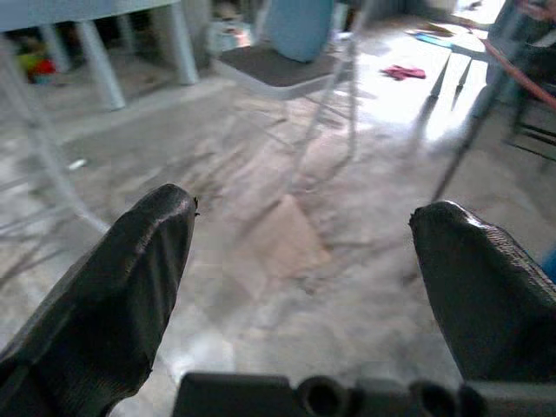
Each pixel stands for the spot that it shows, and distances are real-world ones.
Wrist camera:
(1) how far is it the spot at [280, 254] to the spot at [215, 180]
Solution: About 43.4 cm apart.
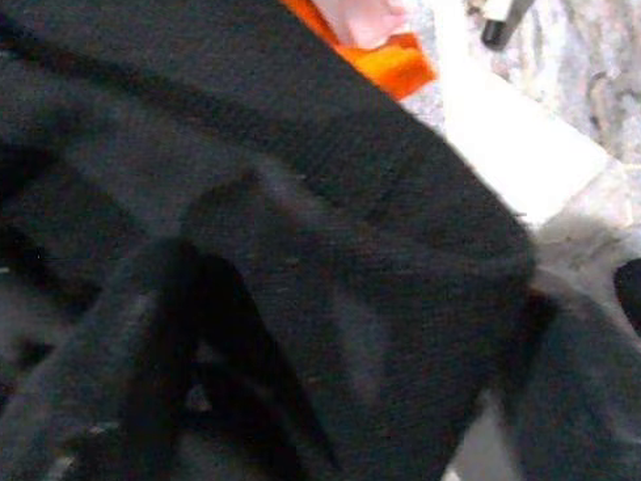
(2) how far is it the spot at [521, 307] to the spot at [130, 112]
Solution: About 6.8 cm apart.
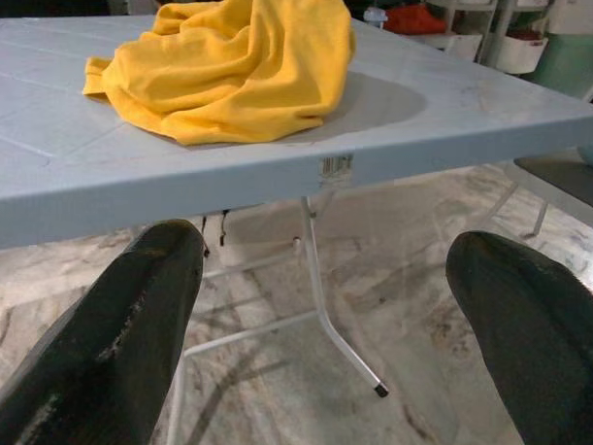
(3) how far is it the spot at [295, 395] to the spot at [1, 304]
Solution: About 92.6 cm apart.
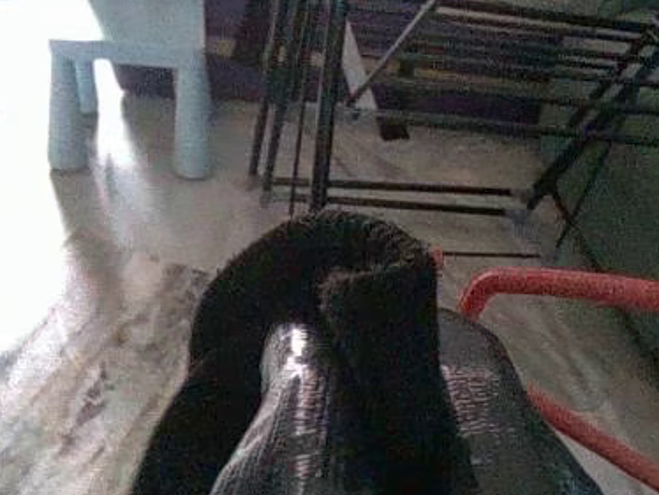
(4) how far is it the spot at [162, 360] to the spot at [402, 367]
Solution: About 108.5 cm apart.
